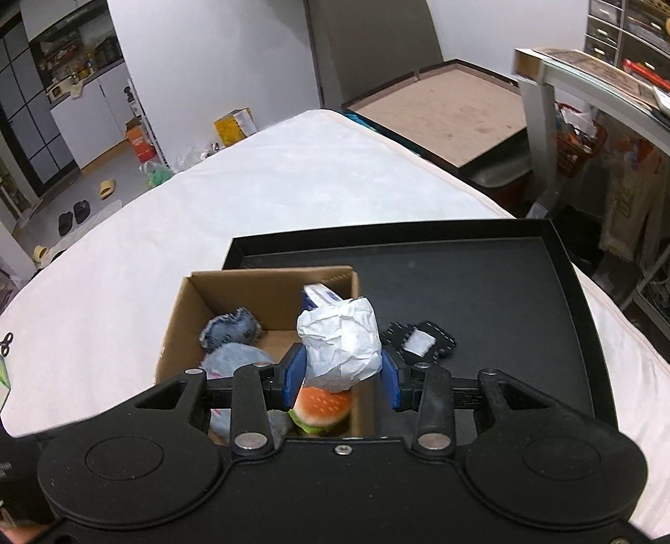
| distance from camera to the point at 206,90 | 46.9 inches |
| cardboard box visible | yes |
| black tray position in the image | 503,293 |
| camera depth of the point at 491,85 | 24.9 inches |
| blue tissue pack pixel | 318,295 |
